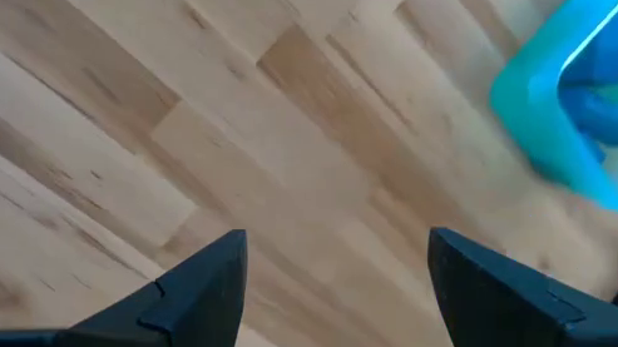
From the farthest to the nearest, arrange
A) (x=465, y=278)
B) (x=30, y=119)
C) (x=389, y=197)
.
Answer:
(x=389, y=197), (x=30, y=119), (x=465, y=278)

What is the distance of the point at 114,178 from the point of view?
0.776 ft

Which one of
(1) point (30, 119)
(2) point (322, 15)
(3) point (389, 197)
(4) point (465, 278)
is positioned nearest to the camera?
(4) point (465, 278)

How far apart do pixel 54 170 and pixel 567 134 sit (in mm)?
305

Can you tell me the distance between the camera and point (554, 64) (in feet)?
0.805

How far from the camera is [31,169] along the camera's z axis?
223 mm

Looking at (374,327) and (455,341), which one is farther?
(374,327)

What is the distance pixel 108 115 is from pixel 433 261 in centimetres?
20.3

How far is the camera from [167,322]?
59 mm

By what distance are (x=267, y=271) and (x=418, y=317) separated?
129 mm

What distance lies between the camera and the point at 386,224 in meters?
0.296

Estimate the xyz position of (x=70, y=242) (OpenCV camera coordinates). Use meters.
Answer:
(-0.140, 0.040, 0.234)

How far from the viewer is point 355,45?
270mm

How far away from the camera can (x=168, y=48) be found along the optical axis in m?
0.236

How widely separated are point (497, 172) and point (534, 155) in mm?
29

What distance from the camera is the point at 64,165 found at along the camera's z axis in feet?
0.747

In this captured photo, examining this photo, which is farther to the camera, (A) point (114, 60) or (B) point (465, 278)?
(A) point (114, 60)

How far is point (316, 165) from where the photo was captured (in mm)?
273

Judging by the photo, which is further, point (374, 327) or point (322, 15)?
point (374, 327)

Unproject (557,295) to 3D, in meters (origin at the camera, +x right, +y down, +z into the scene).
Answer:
(0.042, 0.020, 0.068)

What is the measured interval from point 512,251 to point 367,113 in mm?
173

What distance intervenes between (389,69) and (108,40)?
0.579 feet

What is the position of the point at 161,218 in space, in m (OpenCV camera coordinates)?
(-0.091, 0.028, 0.248)
